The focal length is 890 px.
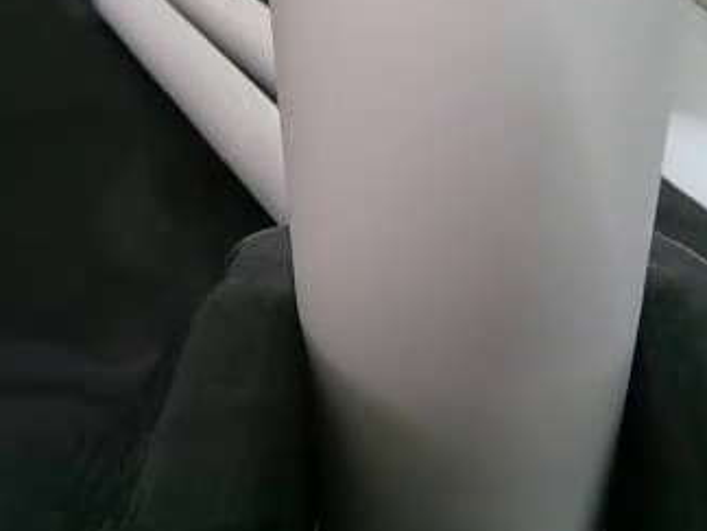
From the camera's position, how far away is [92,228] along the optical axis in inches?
11.99

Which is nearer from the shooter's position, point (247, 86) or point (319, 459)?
point (319, 459)

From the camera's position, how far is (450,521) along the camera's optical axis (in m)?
0.070

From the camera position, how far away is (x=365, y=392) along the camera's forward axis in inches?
2.64

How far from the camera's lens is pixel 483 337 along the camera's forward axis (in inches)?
2.43

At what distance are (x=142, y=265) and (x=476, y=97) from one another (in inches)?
10.01

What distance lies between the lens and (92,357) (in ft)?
0.871

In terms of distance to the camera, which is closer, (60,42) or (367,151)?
(367,151)

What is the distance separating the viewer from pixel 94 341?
0.885ft

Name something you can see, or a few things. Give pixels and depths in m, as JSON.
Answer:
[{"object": "leg", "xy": [465, 175], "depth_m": 0.058}]

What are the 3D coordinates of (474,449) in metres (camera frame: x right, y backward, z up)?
(0.009, -0.066, -0.013)

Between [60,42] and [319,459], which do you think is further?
[60,42]

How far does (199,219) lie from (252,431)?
0.876 ft

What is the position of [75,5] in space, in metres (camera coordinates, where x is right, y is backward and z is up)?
(-0.128, -0.401, 0.119)

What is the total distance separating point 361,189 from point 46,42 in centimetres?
35.4

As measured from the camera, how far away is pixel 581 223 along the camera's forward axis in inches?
2.36

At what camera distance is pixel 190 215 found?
32.2 centimetres
